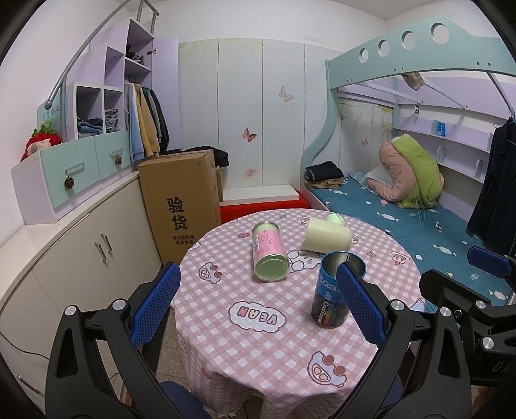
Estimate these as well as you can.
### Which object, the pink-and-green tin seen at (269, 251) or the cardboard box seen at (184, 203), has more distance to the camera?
I think the cardboard box.

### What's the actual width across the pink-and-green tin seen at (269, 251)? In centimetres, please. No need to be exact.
Maybe 6 centimetres.

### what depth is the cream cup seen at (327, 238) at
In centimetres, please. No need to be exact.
Close to 40 centimetres.

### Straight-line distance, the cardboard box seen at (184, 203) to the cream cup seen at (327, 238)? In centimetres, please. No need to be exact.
~92 centimetres

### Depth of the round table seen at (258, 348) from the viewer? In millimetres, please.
About 234 millimetres.

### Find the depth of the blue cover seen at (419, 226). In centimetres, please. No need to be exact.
The depth is 99 centimetres.

